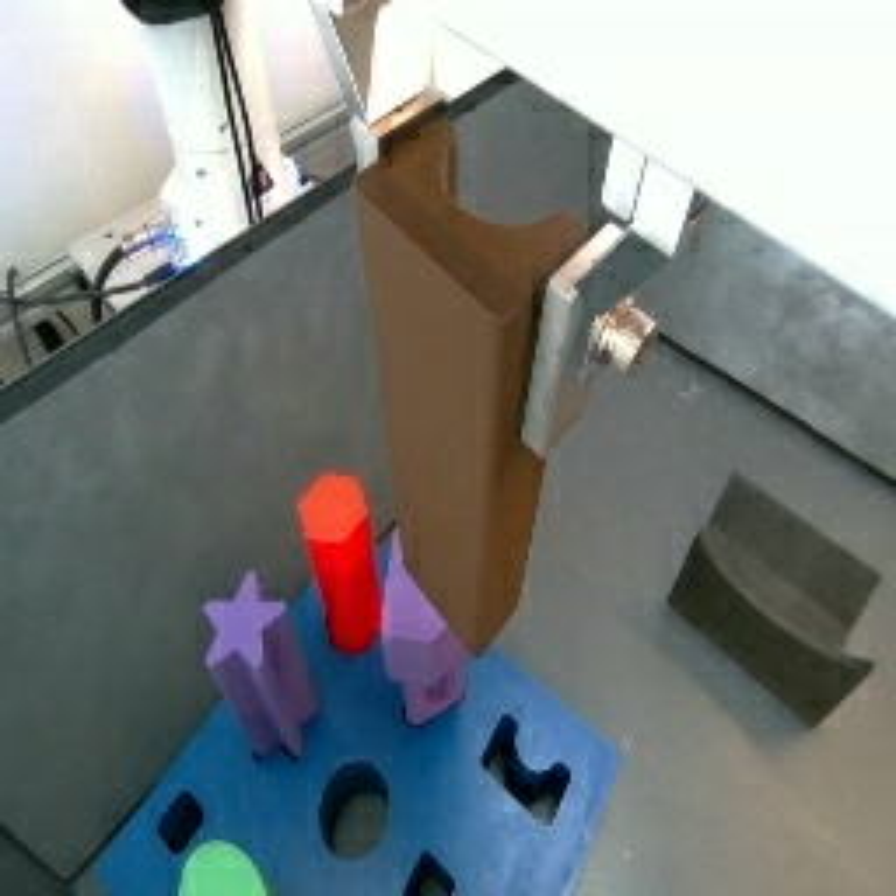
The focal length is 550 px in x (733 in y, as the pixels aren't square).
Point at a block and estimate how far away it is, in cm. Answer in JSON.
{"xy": [257, 659], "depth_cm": 27.5}
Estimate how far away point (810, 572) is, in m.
0.447
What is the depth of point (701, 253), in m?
0.596
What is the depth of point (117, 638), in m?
0.373
